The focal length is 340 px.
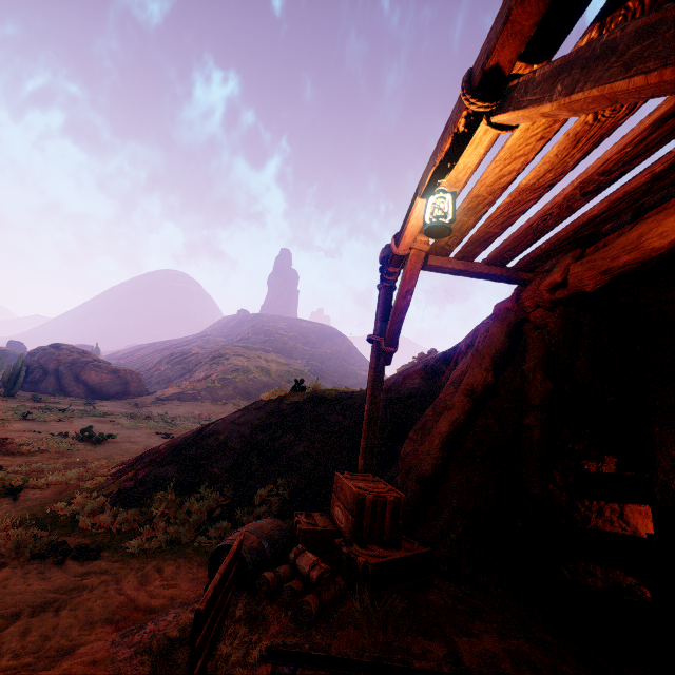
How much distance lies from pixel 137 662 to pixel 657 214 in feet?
20.0

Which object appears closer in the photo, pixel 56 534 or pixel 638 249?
pixel 638 249

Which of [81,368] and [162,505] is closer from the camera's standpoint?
[162,505]

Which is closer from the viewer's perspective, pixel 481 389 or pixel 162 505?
pixel 481 389

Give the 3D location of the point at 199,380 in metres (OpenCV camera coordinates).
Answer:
(-17.19, 5.34, 42.16)

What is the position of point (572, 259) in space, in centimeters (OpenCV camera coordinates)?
(303, -100, 436)

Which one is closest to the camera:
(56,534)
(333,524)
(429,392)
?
(333,524)

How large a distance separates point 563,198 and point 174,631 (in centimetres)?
550

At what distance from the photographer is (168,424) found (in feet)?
67.6

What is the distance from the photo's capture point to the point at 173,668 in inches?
101

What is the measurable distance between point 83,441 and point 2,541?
916cm

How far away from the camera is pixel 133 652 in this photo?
9.52 feet

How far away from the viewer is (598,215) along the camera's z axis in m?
3.65

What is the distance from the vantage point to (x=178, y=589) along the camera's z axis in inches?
155

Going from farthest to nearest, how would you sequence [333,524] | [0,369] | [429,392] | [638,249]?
[0,369] → [429,392] → [333,524] → [638,249]

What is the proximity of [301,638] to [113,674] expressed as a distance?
150cm

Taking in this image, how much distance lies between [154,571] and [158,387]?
182ft

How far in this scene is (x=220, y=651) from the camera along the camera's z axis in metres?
2.34

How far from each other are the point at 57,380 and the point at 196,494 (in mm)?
34301

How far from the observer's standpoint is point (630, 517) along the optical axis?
562 centimetres

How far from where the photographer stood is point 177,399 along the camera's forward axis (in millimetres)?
33906

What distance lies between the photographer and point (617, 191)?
335cm

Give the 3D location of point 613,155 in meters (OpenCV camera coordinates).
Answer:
(2.37, -1.56, 2.90)
